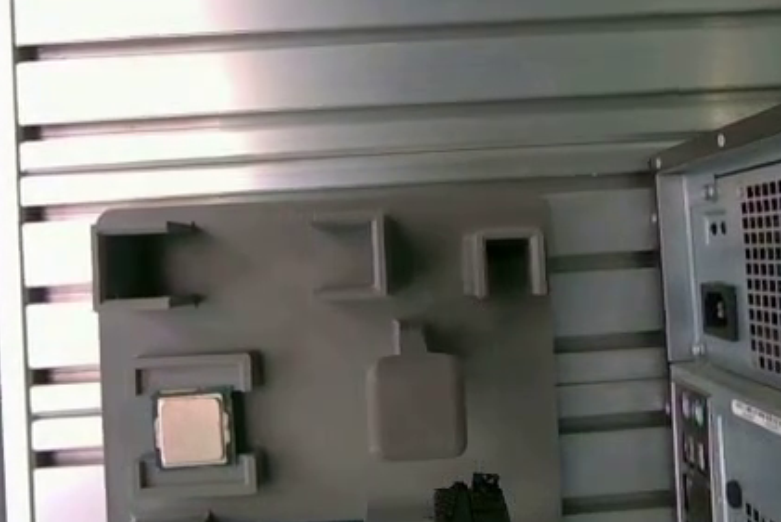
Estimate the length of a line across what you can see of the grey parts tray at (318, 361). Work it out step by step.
Physical size ≈ 22.0 cm
Edge pixels: (104, 423), (556, 398)
Size in pixels = √((556 - 104)² + (423 - 398)²) = 453 px
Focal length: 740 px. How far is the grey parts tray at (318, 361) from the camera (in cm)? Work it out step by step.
Distance from the camera = focal length × physical size / size in pixels = 740 × 22.0 / 453 = 35.9 cm
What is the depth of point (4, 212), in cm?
36.0
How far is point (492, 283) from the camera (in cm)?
35.3
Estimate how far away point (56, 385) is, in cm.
35.9
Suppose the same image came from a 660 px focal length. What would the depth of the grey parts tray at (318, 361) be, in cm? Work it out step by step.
Distance from the camera = focal length × physical size / size in pixels = 660 × 22.0 / 453 = 32.1 cm
